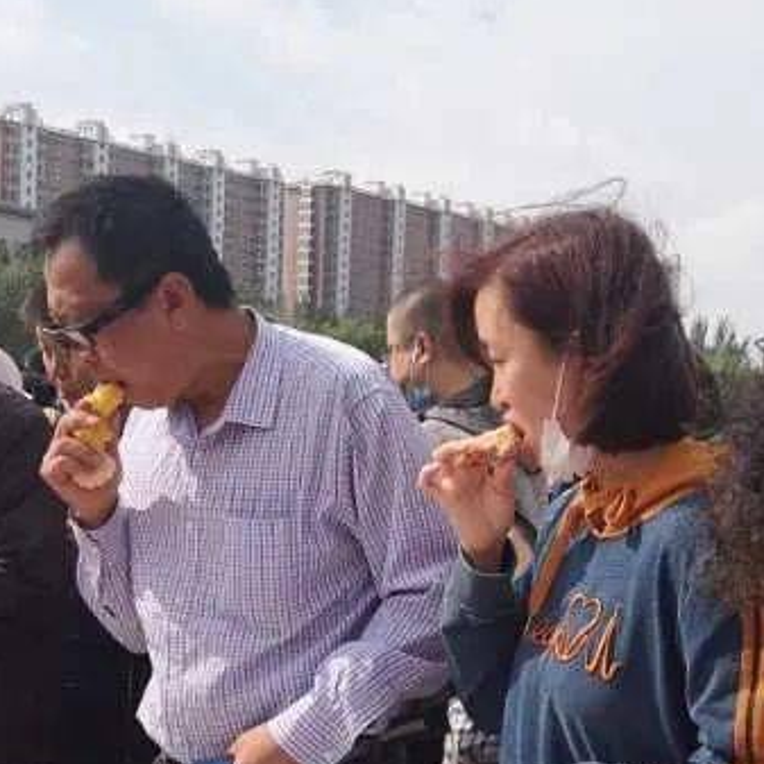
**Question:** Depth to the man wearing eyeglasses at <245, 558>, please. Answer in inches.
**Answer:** about 80.0 inches

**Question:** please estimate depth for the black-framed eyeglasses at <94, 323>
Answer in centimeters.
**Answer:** about 204.6 centimeters

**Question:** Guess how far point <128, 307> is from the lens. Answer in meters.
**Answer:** about 2.052 meters

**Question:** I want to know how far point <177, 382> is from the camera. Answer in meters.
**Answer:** about 2.088 meters

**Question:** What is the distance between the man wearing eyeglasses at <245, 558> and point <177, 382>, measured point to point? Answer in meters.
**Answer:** about 0.233 meters

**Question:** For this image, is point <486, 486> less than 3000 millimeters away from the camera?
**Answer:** yes

